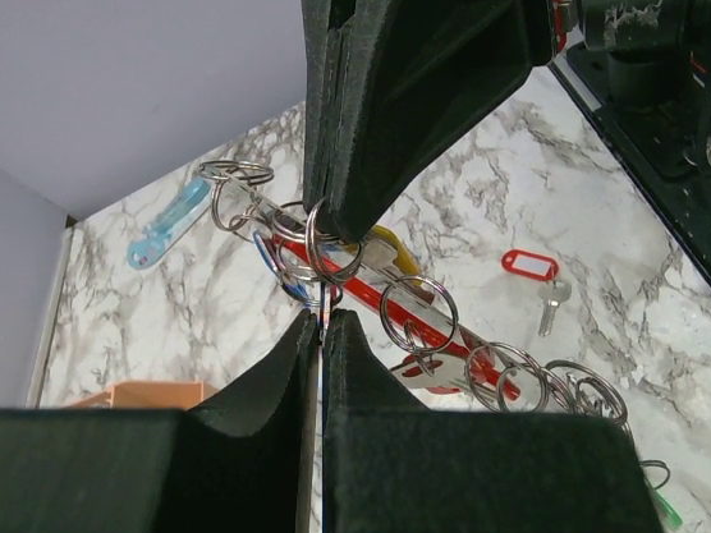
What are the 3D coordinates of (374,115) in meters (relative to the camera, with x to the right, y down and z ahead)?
(0.005, -0.037, 0.124)

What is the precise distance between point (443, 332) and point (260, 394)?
11.7 cm

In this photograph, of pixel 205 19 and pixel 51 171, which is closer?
pixel 205 19

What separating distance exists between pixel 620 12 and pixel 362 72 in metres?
0.337

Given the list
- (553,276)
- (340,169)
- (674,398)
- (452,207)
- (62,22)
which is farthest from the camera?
(62,22)

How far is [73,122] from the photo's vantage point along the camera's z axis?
0.703 meters

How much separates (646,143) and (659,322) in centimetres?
16.5

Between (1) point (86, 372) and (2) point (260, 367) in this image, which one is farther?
(1) point (86, 372)

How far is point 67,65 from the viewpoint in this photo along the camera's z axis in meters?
0.636

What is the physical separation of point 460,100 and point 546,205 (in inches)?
13.26

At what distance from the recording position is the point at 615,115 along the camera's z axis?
46.0 centimetres

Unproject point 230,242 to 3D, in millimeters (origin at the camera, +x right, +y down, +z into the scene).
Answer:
(-152, -30, 610)

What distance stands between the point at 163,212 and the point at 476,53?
0.610 m

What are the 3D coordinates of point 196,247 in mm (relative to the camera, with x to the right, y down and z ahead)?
(-202, -24, 634)

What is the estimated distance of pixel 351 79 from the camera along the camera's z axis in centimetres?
12.1

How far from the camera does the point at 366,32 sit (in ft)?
0.383

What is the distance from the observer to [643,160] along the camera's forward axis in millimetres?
431

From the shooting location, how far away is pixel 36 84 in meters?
0.648

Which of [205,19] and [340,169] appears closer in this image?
[340,169]

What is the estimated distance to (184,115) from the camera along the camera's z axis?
72.7 centimetres

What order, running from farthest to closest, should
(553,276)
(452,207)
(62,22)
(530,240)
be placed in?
(62,22) > (452,207) > (530,240) > (553,276)

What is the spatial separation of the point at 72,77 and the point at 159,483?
2.506 feet

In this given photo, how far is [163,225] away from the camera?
26.55 inches
